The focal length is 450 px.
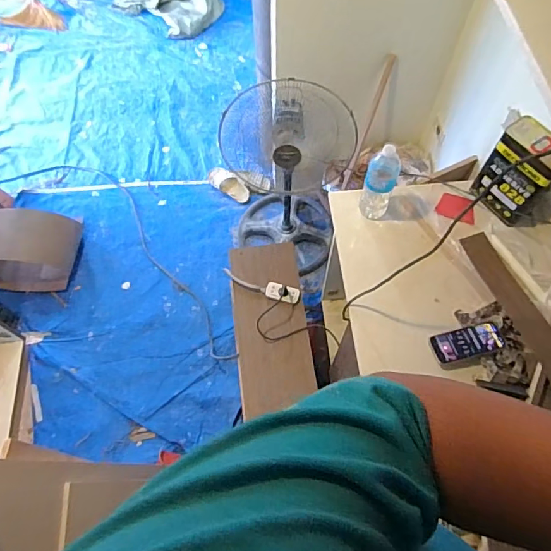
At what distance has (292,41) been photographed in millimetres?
1670

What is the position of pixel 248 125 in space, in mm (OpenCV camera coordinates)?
(-143, -801, 2417)

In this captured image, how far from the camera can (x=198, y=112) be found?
2642 millimetres

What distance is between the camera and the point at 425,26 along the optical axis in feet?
5.510

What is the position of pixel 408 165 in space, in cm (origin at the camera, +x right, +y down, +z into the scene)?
(60.2, -49.6, 204.9)

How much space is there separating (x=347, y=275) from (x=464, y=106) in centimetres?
85.6

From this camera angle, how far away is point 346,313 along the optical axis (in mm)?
1213

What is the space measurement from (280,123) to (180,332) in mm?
1050

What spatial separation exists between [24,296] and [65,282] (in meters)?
0.191

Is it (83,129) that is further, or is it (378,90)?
(83,129)

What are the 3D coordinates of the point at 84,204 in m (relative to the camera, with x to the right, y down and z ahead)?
(-1.041, -0.387, 2.466)

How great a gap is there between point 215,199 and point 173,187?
0.248m

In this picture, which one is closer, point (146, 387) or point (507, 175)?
point (507, 175)

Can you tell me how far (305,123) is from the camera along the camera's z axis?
160.7cm

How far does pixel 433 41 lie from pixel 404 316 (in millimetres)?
1177

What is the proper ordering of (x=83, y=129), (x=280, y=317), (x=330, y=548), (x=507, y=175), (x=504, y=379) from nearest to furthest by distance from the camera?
(x=330, y=548)
(x=504, y=379)
(x=507, y=175)
(x=280, y=317)
(x=83, y=129)

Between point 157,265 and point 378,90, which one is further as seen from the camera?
point 157,265

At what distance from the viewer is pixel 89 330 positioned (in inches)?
84.17

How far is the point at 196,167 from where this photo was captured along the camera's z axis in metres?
2.477

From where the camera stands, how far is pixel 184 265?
224.2 centimetres

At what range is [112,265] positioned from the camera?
223.6cm

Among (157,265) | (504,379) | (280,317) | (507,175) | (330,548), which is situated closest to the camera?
(330,548)

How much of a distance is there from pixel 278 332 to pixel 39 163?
1.840m
